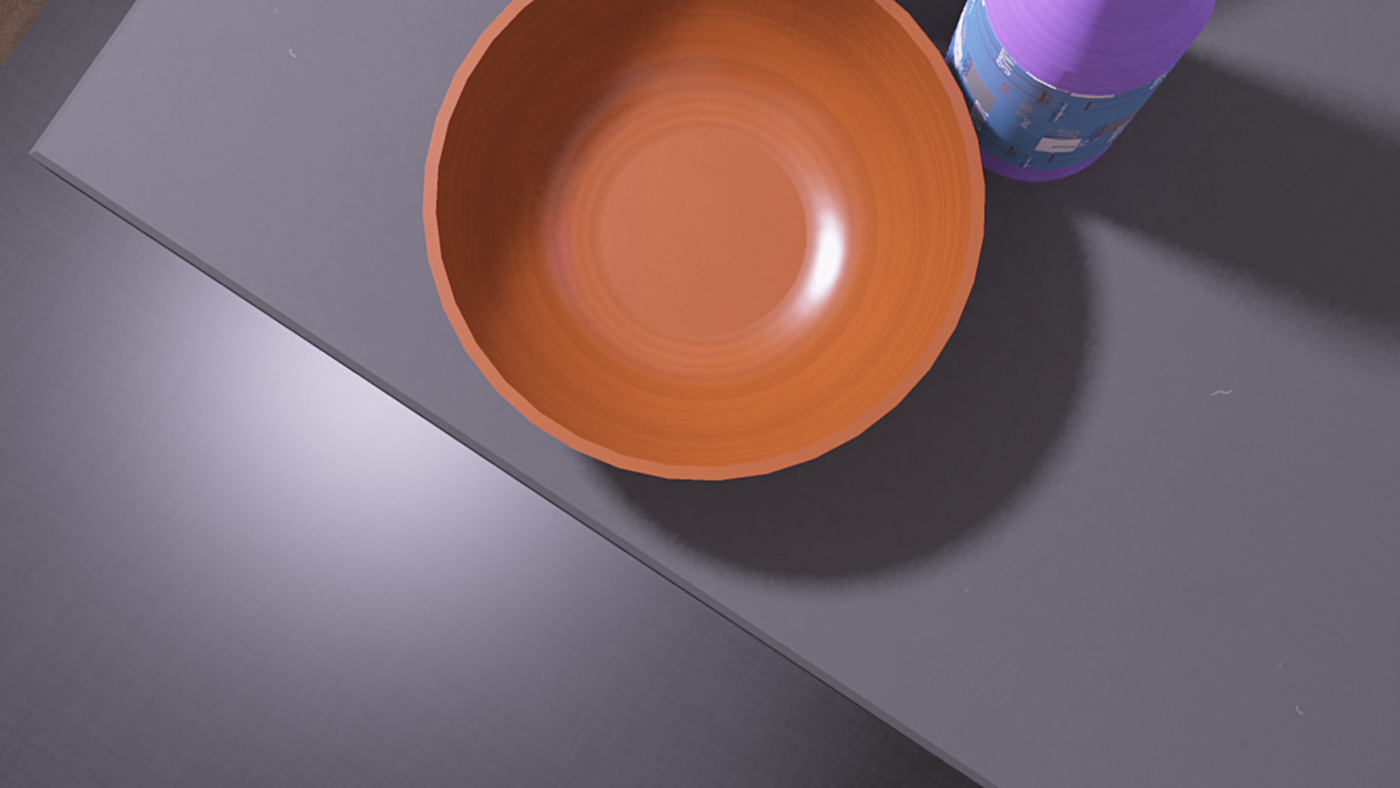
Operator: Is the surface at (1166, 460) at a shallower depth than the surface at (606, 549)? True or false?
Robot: True.
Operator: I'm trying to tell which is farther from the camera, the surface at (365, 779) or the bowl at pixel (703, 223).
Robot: surface at (365, 779)
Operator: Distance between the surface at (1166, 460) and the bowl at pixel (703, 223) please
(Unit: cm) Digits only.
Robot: 13.0
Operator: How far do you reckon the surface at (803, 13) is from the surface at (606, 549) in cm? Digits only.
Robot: 78.2
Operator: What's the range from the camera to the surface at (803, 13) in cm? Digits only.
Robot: 56.7
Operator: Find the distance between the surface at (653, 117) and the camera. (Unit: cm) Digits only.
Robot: 58.8
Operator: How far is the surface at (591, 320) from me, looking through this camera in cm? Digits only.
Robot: 58.1
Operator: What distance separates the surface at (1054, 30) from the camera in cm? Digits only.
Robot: 47.7
